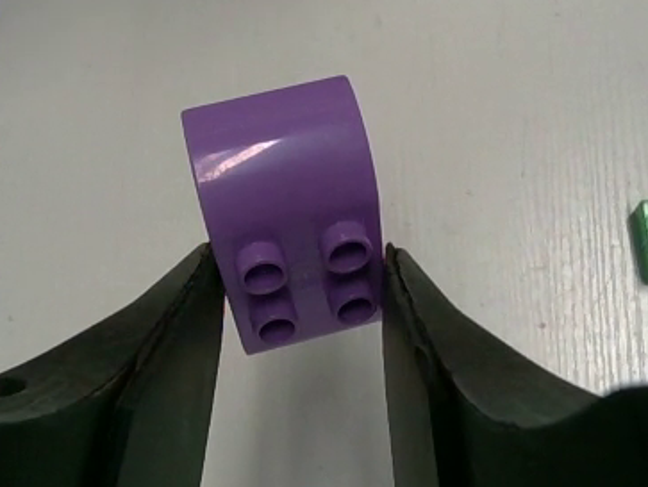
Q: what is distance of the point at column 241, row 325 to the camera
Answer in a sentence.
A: Along the camera's viewing axis, the point at column 241, row 325 is 14.2 cm out.
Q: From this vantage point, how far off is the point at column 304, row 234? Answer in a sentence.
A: From the viewpoint of this photo, the point at column 304, row 234 is 12.8 cm away.
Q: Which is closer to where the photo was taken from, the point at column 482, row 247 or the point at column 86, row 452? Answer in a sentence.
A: Weighing the point at column 482, row 247 against the point at column 86, row 452 for camera distance, the nearer is the point at column 86, row 452.
